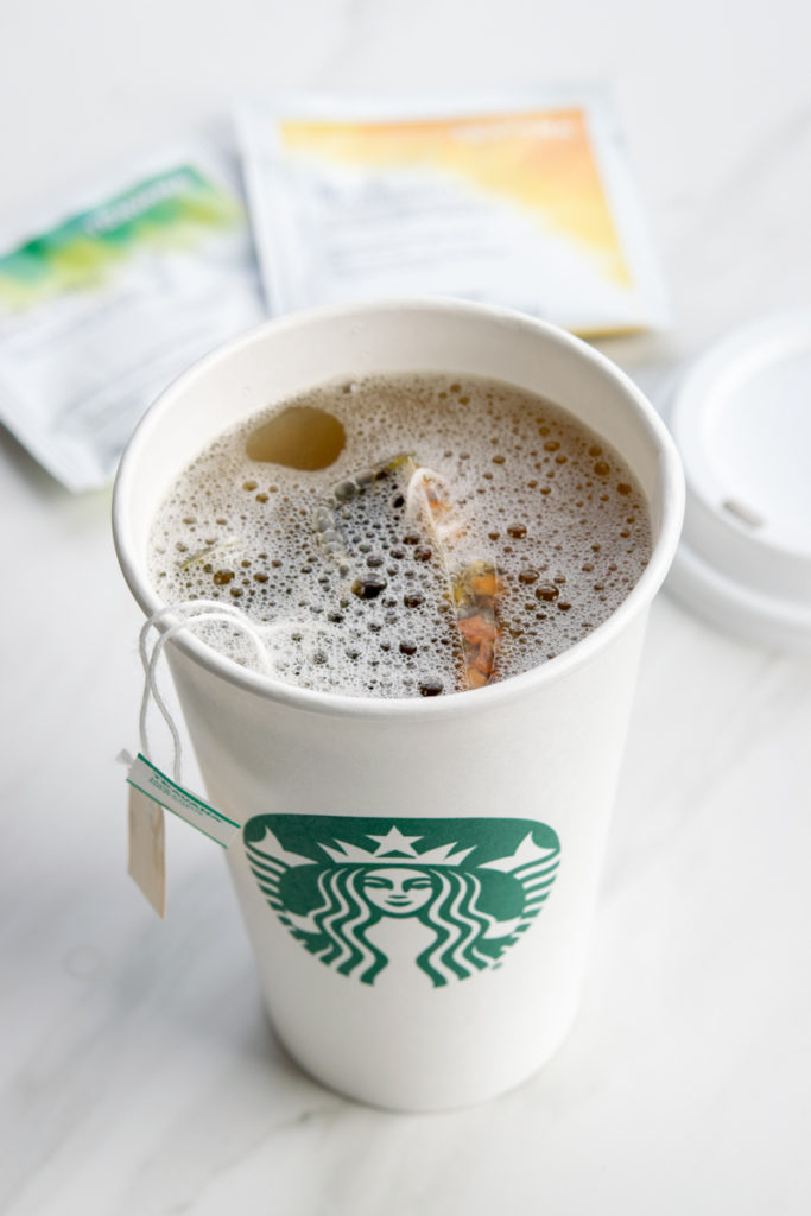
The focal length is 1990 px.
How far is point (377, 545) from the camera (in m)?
0.338
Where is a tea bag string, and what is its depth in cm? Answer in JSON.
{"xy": [153, 658], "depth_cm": 30.6}
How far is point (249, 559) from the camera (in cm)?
33.7
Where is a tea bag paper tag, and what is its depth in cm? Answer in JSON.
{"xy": [147, 849], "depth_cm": 35.9}
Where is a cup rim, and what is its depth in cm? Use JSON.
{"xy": [404, 705], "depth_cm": 29.1}
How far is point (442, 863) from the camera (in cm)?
32.5
